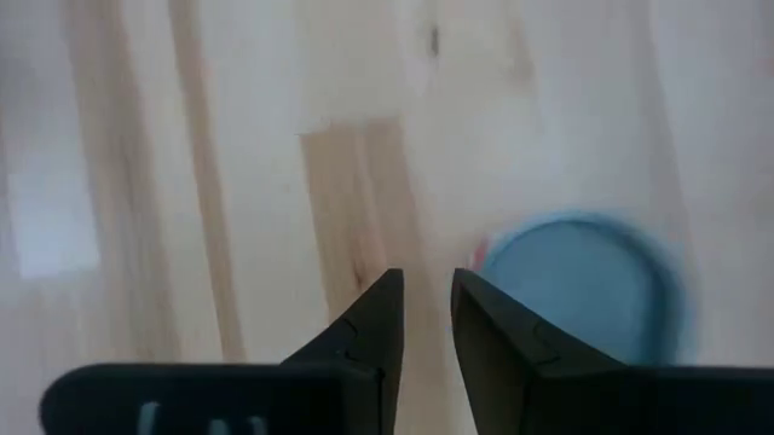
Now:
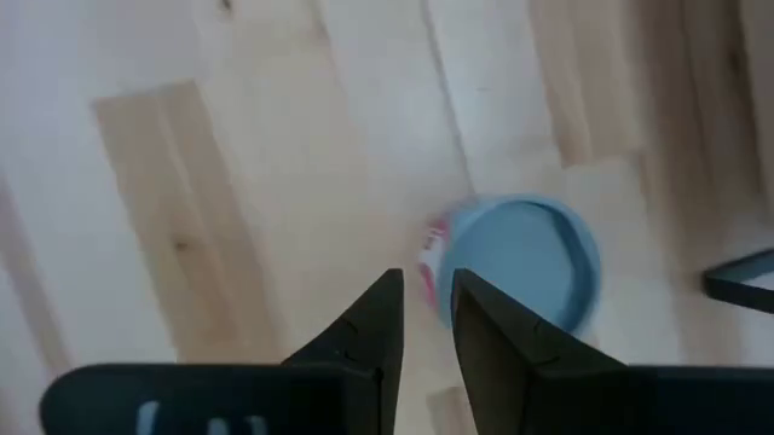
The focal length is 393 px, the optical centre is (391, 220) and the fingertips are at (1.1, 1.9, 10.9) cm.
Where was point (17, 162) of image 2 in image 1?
[232, 185]
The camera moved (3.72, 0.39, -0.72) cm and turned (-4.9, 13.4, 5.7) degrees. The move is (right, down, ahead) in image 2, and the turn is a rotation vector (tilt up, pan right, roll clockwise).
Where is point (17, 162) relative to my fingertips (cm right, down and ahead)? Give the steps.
Match in image 1: (232, 185)
Lens distortion: small
Corrected for the turn = (232, 185) rotated by (4.9, -13.4, -5.7) degrees = (104, 167)
Shift in x = 104 - 17 = 87 px
Pixels from centre = 104 - 391 = -287 px
Depth = (focal length * move right - pixels from centre * move ahead) / shift = (393 * 3.72 - (-287) * (-0.72)) / 87 = (1461.96 - 206.64) / 87 = 1255.32 / 87 = 14.4 cm
Right of the camera ~ -13.9 cm
Down from the camera ~ -2.2 cm
Offset = (right, down, depth) - fingertips = (-13.9, -2.2, 14.4) - (1.1, 1.9, 10.9) = (-15.0, -4.1, 3.5) cm
Would the fingertips close on that exact spot? no
